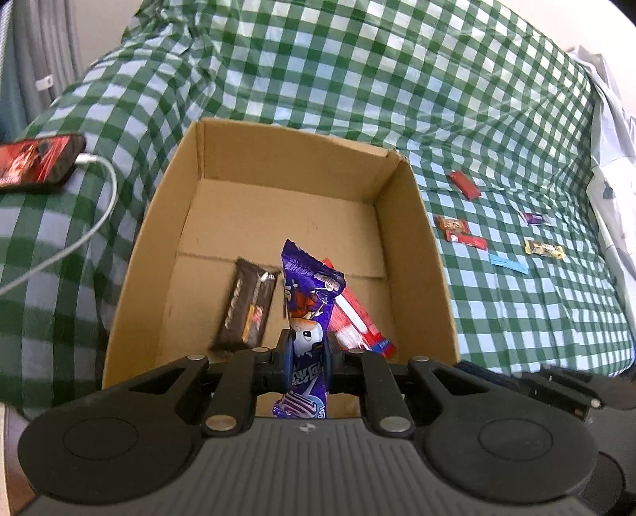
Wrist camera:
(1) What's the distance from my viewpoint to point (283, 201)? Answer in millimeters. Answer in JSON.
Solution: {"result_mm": 395}
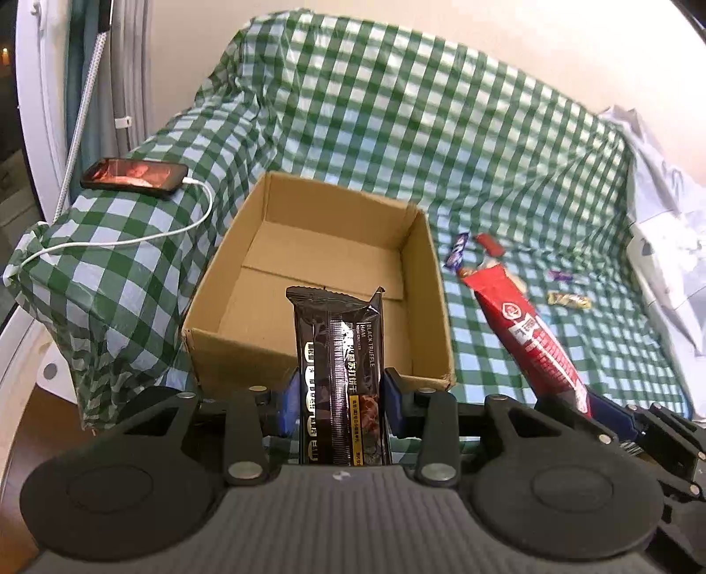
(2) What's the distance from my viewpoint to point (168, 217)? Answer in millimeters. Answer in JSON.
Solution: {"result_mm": 367}
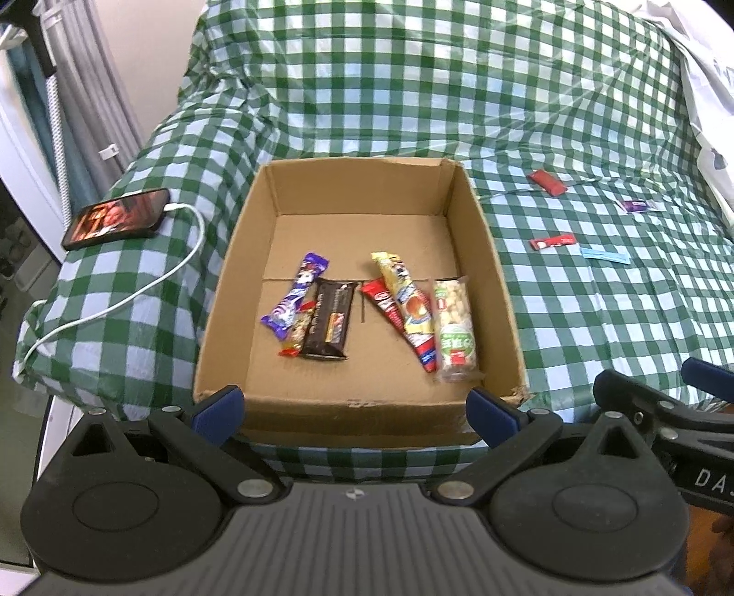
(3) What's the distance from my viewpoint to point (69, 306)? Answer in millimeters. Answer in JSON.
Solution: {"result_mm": 261}
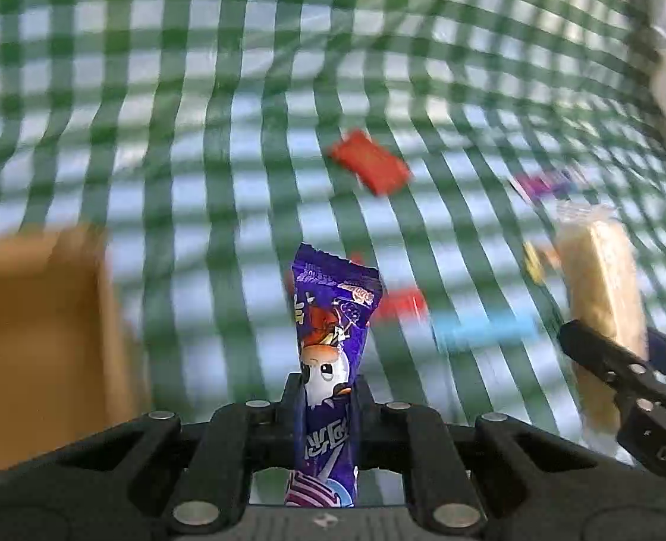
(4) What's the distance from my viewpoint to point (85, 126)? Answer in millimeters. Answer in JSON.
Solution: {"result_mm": 364}
